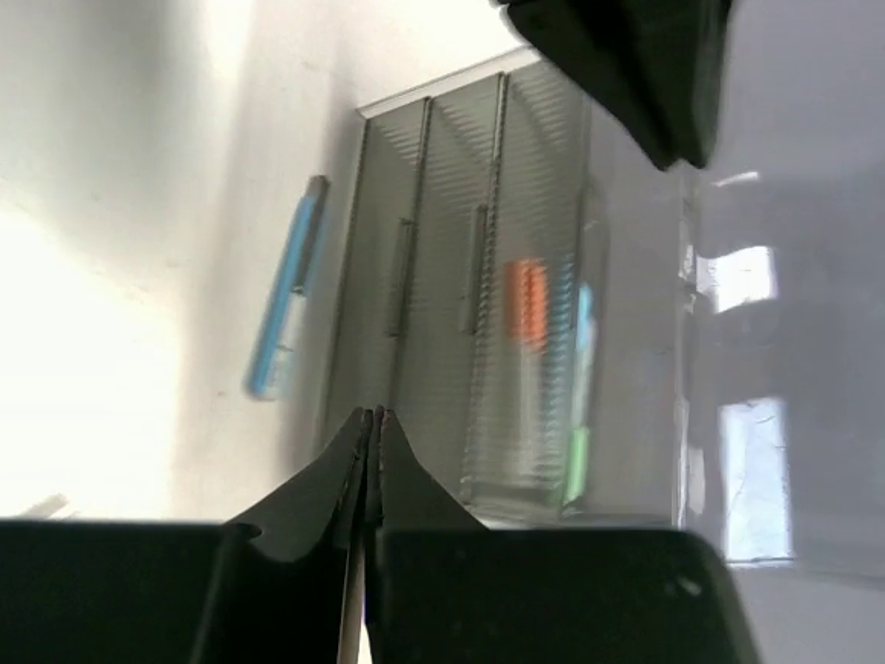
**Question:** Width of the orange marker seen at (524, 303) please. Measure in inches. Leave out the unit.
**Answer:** 0.8

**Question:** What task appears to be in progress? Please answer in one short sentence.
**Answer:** The gripper appears to be placing small items into a compartmented plastic box.

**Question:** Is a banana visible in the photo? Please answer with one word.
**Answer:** No

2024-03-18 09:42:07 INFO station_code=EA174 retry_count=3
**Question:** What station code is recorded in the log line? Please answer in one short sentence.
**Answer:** The recorded station code is EA174.

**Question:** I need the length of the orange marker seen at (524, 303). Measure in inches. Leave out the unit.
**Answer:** 1.7

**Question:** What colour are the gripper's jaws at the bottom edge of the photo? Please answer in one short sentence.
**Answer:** The gripper's jaws are black.

